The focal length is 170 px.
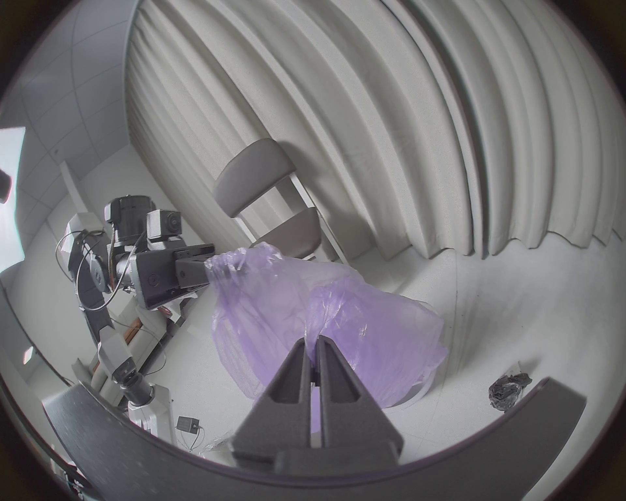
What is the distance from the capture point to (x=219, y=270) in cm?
13.0

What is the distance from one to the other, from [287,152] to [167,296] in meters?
0.731

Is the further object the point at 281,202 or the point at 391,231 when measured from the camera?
the point at 281,202

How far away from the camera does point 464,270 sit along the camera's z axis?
533 mm

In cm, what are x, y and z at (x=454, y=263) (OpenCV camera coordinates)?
(60.5, 5.0, 58.4)

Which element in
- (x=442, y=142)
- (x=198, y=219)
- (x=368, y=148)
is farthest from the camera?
(x=198, y=219)

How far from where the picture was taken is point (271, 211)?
1163 mm

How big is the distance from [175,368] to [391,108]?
2297mm

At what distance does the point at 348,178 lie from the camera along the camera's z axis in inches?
24.95

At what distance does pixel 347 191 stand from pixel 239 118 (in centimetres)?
65.8

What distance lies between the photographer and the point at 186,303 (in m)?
2.344

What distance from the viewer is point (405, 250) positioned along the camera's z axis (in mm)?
814

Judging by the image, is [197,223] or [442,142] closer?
[442,142]

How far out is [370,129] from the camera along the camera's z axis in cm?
52.0

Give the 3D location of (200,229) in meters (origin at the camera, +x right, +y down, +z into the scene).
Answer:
(-1.513, -0.295, 1.990)

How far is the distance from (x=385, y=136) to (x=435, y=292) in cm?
59.1

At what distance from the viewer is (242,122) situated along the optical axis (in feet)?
2.196

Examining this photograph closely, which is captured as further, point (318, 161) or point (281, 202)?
point (281, 202)

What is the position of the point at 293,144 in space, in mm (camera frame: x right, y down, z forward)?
(-86, -467, 663)

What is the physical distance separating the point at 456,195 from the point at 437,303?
15.42 inches

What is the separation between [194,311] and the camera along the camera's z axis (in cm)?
189.7

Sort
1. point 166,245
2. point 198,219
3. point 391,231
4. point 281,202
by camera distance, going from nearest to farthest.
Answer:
point 166,245
point 391,231
point 281,202
point 198,219

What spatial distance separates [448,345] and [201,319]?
2.128 m
